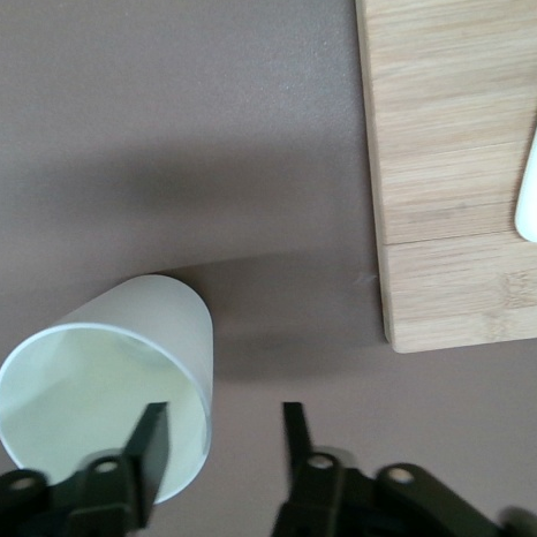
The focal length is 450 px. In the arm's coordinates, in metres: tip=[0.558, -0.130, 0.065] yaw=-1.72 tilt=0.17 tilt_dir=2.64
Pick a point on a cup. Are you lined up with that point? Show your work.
Cup: pixel (73, 390)
Where the gripper would land: (239, 340)
Gap right in the image ≈ -0.069 m
Gap up in the image ≈ -0.003 m
Image right, in the arm's axes = (cos(yaw), sin(yaw)) = (cos(-1.72), sin(-1.72)) = (-0.149, -0.989)
Image up, in the arm's axes = (-sin(yaw), cos(yaw)) = (0.989, -0.149)
Move = gap right × image right + gap up × image up = -0.069 × (-0.149, -0.989) + (-0.003) × (0.989, -0.149) = (0.007, 0.069) m
Target = tip + move = (0.558, -0.130) + (0.007, 0.069) = (0.565, -0.061) m
Distance to move = √(0.007² + 0.069²) = 0.069 m
Lined up (within 0.02 m)? 0.069 ≥ 0.02, so no
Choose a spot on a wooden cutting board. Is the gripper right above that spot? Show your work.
Wooden cutting board: pixel (456, 55)
Where the gripper would land: (239, 340)
Gap right in the image ≈ 0.090 m
Gap up in the image ≈ 0.133 m
Image right, in the arm's axes = (cos(yaw), sin(yaw)) = (cos(-1.72), sin(-1.72)) = (-0.149, -0.989)
Image up, in the arm's axes = (-sin(yaw), cos(yaw)) = (0.989, -0.149)
Move = gap right × image right + gap up × image up = 0.090 × (-0.149, -0.989) + 0.133 × (0.989, -0.149) = (0.118, -0.109) m
Target = tip + move = (0.558, -0.130) + (0.118, -0.109) = (0.676, -0.239) m
Distance to move = √(0.118² + (-0.109)²) = 0.161 m
Lined up (within 0.02 m)? 0.161 ≥ 0.02, so no
